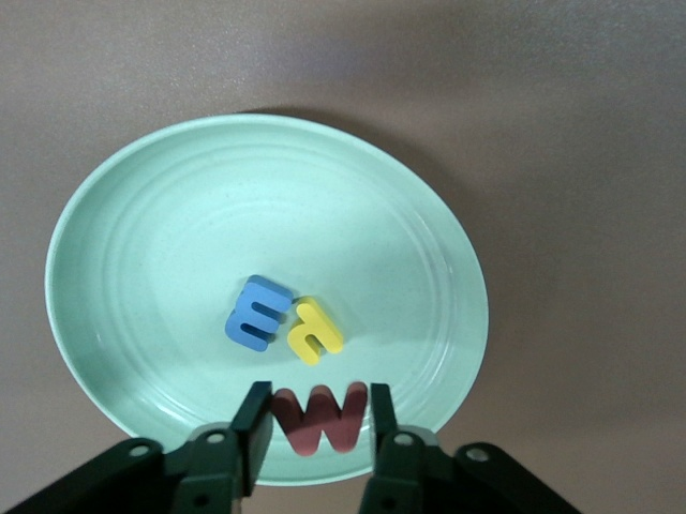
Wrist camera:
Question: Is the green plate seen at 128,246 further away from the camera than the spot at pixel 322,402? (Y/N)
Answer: Y

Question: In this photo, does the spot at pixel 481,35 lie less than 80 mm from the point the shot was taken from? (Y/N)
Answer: N

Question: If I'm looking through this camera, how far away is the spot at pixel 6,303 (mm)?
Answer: about 216 mm

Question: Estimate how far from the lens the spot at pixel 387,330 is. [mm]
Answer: about 212 mm

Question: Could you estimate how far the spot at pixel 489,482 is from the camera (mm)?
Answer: about 98 mm

